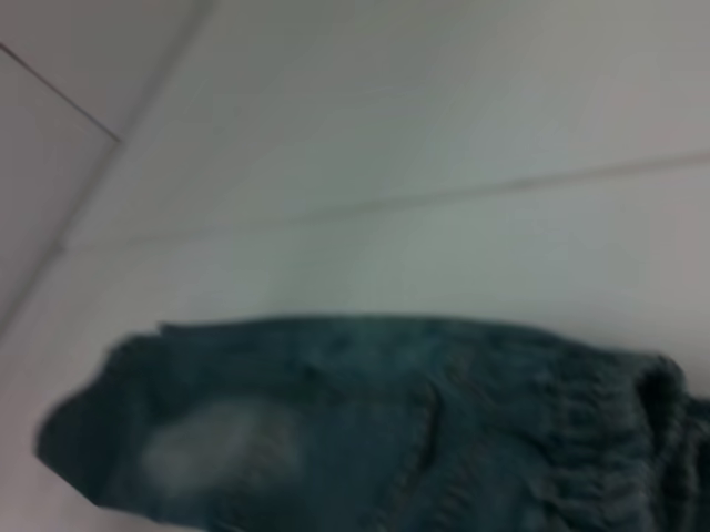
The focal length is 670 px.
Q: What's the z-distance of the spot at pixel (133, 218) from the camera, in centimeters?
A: It's 88.2cm away.
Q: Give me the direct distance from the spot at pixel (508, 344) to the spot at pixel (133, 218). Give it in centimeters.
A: Looks like 64.2cm.
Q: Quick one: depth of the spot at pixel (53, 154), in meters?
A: 0.940m or so.
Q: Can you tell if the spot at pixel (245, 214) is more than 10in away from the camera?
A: yes
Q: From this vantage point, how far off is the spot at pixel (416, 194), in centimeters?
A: It's about 54.9cm away.
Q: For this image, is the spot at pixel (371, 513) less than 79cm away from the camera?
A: yes
